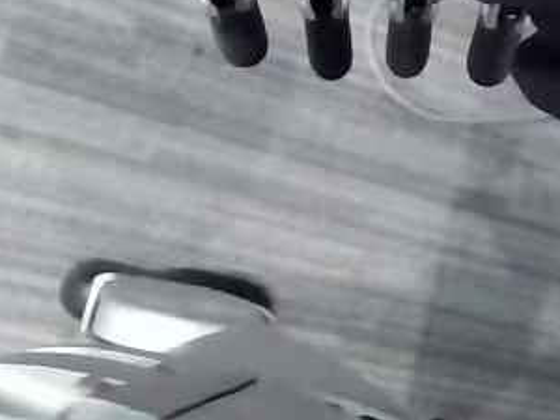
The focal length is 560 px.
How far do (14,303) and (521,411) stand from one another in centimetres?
56.7

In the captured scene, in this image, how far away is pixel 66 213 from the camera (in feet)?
1.956

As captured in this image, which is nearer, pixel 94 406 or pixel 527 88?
pixel 527 88

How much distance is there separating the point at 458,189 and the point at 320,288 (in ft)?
0.657

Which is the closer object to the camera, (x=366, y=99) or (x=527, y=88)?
(x=527, y=88)

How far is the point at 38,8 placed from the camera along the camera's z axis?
0.594 metres

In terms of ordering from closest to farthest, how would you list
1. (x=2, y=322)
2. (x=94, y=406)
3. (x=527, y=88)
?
(x=527, y=88) → (x=94, y=406) → (x=2, y=322)

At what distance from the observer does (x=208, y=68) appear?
0.613 m

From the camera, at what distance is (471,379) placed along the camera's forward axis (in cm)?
64.8

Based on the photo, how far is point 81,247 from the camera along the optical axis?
1.959 ft

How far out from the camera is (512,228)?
25.74 inches

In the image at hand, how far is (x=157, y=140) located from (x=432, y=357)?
1.272 ft

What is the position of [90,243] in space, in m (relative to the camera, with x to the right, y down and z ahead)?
(-0.183, 0.032, 0.599)

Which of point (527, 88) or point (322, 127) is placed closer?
point (527, 88)

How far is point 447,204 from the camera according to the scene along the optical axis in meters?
0.644

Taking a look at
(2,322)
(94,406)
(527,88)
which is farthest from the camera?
(2,322)

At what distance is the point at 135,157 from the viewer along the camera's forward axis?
604 millimetres

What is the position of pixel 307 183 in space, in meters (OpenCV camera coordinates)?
(0.032, -0.029, 0.625)

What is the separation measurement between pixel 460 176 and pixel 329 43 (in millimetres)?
516

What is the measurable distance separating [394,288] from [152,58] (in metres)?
0.361

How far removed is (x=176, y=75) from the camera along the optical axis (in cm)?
61.0

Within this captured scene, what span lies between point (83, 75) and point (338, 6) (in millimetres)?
494

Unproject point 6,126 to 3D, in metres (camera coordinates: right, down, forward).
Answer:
(-0.258, -0.082, 0.591)
